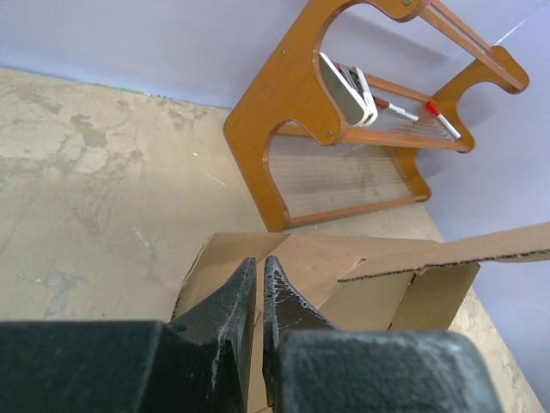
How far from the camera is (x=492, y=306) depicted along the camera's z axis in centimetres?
73.6

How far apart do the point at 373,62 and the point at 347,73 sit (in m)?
0.193

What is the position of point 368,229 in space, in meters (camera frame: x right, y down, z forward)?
(0.162, 0.036, 0.609)

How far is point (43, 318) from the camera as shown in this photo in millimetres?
264

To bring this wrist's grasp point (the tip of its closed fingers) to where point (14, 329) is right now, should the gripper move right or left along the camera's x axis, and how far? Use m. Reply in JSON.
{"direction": "left", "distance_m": 0.018}

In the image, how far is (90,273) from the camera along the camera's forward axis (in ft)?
0.989

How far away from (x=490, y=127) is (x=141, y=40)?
2.348 feet

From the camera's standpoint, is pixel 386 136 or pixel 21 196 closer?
pixel 21 196

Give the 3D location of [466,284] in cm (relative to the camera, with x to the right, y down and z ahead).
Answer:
(21.1, 8.5, 37.5)

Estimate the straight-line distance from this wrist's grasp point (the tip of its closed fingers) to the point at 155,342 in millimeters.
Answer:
117

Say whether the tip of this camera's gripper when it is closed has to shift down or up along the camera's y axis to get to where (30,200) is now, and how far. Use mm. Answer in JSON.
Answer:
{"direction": "up", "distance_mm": 33}

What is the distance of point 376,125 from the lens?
18.11 inches

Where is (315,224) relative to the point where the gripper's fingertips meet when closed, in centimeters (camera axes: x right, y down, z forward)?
(6.5, -0.2, 37.9)

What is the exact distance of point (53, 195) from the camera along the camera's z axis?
1.037 ft

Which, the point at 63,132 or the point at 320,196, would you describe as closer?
the point at 63,132

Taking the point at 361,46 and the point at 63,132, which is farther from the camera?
the point at 361,46

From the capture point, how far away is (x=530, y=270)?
0.692 metres

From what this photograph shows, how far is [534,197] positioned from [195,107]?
689 mm

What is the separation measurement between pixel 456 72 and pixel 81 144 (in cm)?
73.4

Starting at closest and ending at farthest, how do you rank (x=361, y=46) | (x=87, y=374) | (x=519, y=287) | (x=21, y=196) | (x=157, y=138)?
(x=87, y=374)
(x=21, y=196)
(x=157, y=138)
(x=361, y=46)
(x=519, y=287)

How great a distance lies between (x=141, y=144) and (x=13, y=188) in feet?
0.470

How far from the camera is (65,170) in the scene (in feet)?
1.102

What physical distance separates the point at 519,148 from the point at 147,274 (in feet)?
2.491

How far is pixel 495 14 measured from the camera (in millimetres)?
616

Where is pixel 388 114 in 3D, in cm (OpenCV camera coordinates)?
(17.0, -14.8, 51.8)

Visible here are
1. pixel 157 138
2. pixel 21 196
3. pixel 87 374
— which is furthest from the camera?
pixel 157 138

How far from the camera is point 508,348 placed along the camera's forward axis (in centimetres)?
72.4
